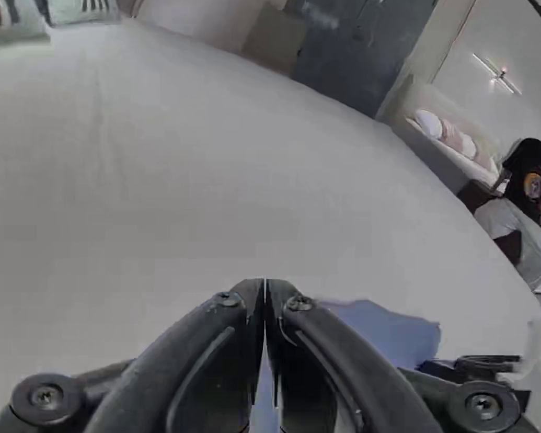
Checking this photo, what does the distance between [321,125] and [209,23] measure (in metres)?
2.233

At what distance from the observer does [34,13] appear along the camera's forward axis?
411mm

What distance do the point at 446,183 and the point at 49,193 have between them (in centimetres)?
240.7

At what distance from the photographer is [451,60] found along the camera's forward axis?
2.654 m

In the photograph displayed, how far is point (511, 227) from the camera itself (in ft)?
4.631

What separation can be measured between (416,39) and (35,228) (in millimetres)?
3474

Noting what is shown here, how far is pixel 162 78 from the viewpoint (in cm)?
61.0

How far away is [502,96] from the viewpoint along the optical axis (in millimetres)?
2936

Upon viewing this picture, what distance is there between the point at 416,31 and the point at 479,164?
168.2 centimetres

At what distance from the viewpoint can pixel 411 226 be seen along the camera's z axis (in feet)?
1.883

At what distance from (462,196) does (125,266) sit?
221.2 centimetres

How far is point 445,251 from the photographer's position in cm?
56.0

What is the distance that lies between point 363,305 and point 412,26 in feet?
10.684

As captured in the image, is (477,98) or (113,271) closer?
(113,271)

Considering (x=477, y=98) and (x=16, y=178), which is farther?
(x=477, y=98)

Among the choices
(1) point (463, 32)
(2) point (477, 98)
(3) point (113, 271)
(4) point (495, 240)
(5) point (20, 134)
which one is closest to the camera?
(3) point (113, 271)

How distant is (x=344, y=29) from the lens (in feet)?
8.095

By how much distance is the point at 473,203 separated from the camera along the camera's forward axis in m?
1.736

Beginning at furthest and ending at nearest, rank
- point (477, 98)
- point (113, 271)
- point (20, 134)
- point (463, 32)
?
point (477, 98) → point (463, 32) → point (20, 134) → point (113, 271)

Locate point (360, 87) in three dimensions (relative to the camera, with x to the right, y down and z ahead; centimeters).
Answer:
(97.5, -135.2, 287.0)

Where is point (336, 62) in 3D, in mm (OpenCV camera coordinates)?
(682, -1546, 2688)

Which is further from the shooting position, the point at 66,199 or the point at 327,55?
the point at 327,55

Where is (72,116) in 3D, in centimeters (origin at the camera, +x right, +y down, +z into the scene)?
(-28.4, -12.9, 34.6)
